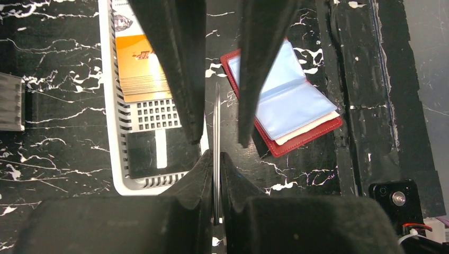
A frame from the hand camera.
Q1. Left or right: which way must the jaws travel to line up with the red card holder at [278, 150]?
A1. Right, that's it.

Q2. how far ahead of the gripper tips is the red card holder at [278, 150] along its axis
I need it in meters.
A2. Around 0.077 m to go.

